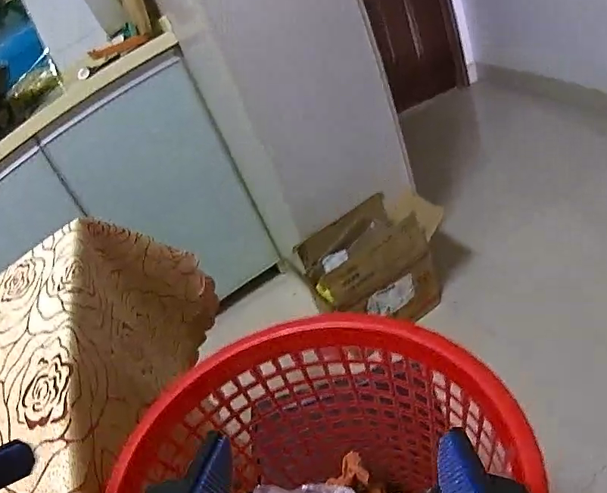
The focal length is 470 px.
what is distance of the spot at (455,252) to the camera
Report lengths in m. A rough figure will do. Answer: Maybe 1.23 m.
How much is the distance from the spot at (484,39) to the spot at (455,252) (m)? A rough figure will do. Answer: About 1.34 m apart.
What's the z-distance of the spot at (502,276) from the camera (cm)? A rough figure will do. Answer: Roughly 110 cm.
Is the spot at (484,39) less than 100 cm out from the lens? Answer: no
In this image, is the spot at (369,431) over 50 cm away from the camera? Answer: no
